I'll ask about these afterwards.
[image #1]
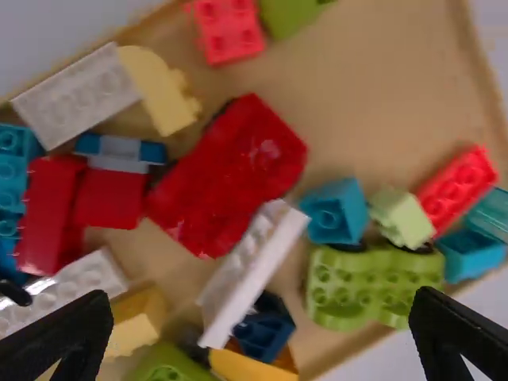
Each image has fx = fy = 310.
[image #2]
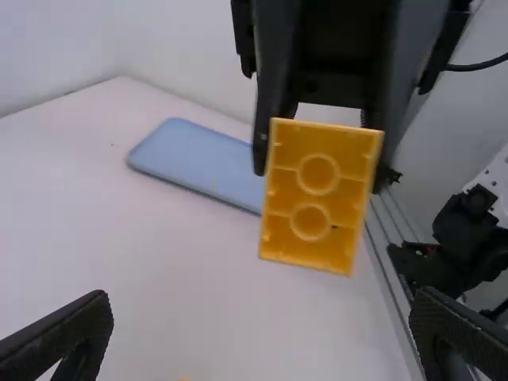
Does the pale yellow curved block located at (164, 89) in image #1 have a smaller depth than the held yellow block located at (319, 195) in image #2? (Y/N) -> N.
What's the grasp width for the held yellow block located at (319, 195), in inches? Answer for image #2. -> About 1.3 inches.
